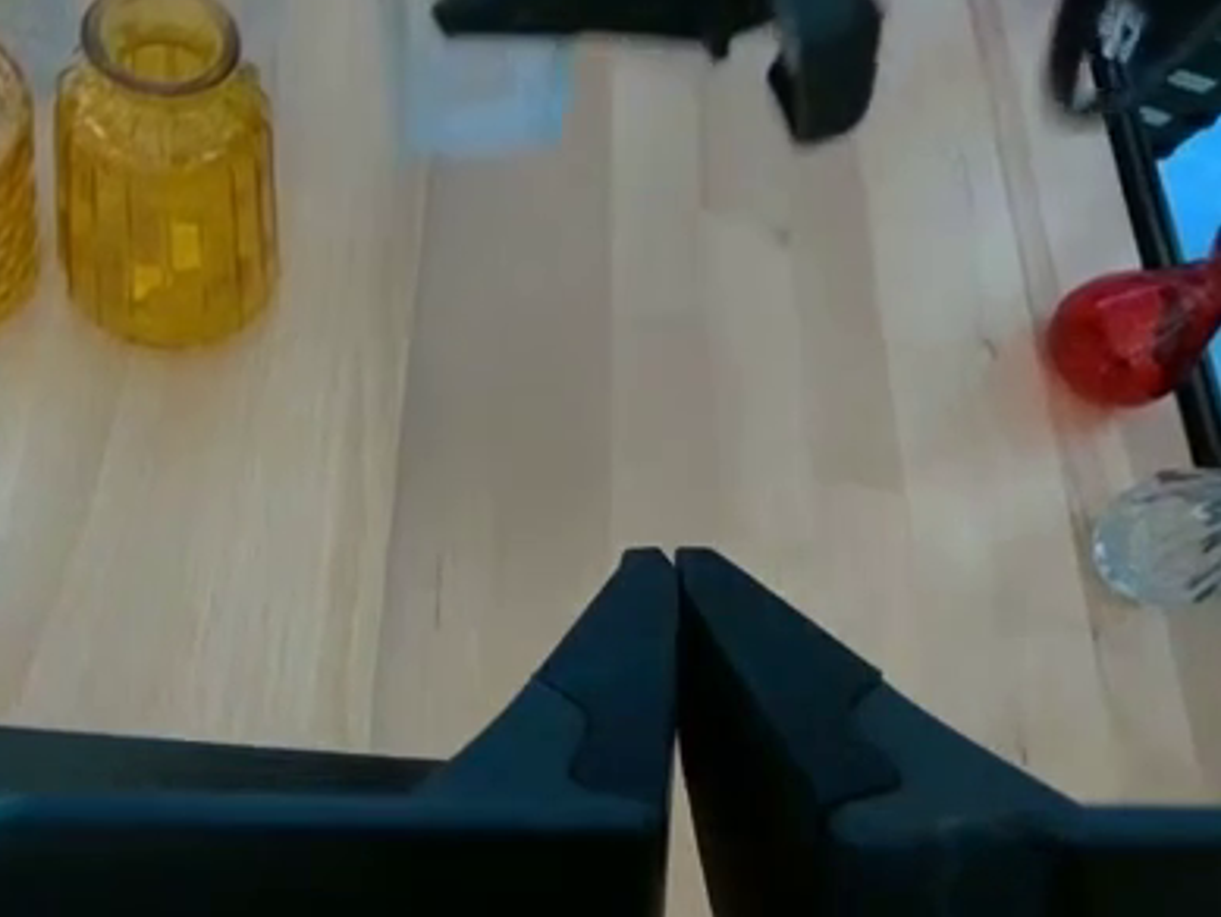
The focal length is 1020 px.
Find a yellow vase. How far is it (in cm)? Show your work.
Location: (161, 114)
Edges: (58, 170), (271, 158)
Size in the image = √((271 − 58)² + (170 − 158)²) = 213 px
Actual size ≈ 5.3 cm
Distance = focal length × actual size ÷ size in the image = 1020 × 5.3 ÷ 213 = 25.4 cm
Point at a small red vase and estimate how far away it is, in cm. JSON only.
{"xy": [1137, 321], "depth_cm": 49.7}
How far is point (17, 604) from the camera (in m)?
0.279
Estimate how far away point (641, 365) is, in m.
0.443
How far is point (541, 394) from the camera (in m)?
0.420
